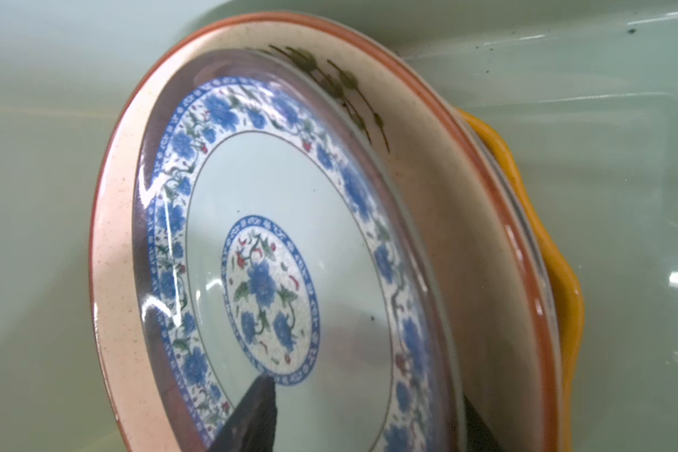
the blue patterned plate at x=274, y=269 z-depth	0.124 metres
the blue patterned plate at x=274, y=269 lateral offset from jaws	left by 0.024 metres
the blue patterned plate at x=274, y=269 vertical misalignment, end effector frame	up by 0.007 metres
